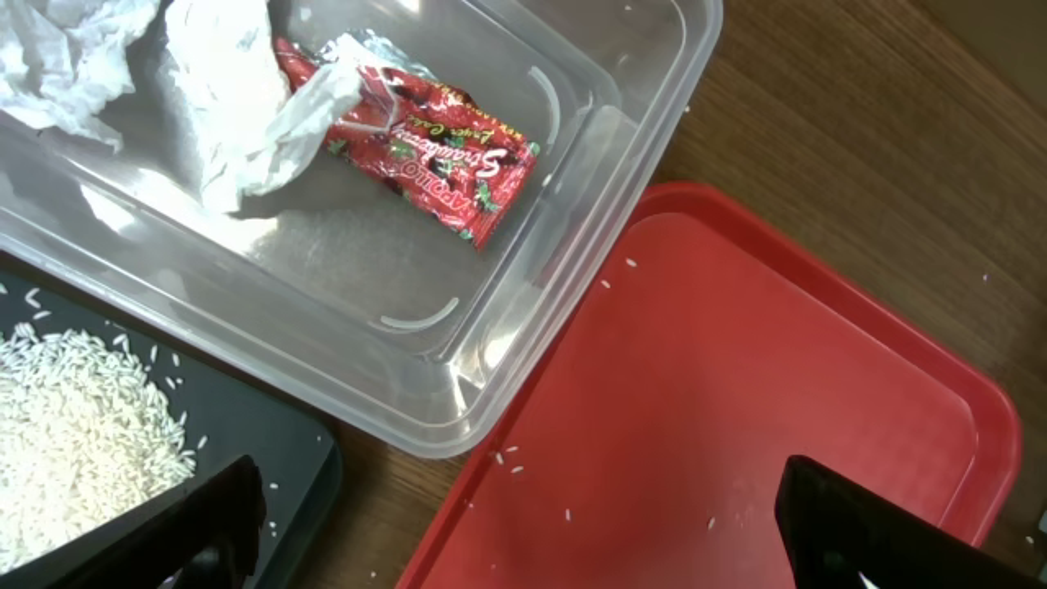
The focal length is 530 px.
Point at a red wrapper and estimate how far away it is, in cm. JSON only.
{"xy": [416, 136], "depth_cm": 23.4}
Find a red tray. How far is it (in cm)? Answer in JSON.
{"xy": [728, 362], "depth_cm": 29.4}
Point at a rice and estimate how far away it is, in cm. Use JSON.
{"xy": [92, 439], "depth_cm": 23.8}
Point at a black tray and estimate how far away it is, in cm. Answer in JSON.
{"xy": [249, 424], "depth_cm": 25.1}
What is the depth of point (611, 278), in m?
0.28
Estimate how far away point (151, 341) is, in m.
0.24
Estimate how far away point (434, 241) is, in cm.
25.9
